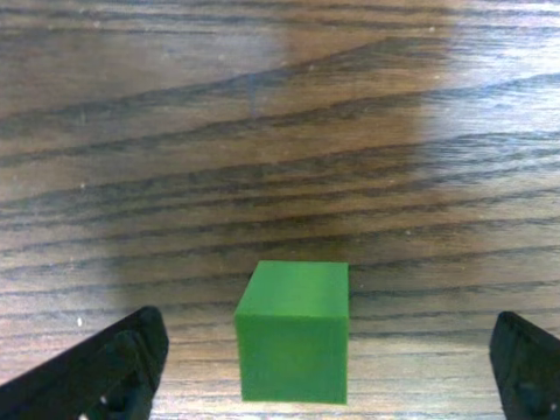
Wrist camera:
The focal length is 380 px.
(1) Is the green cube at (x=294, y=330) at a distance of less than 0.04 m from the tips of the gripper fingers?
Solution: yes
